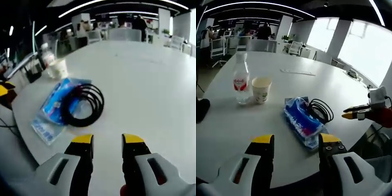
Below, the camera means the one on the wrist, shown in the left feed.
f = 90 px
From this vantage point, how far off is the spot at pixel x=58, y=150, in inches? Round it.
It's 6 inches away.
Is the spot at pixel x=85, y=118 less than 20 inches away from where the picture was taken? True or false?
True
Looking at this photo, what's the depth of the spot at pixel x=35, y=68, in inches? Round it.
It's about 60 inches away.
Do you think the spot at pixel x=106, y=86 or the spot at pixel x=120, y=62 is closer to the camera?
The spot at pixel x=106, y=86 is in front.
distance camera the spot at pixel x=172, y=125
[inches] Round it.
Around 5 inches.
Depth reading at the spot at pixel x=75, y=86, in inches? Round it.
Roughly 10 inches.
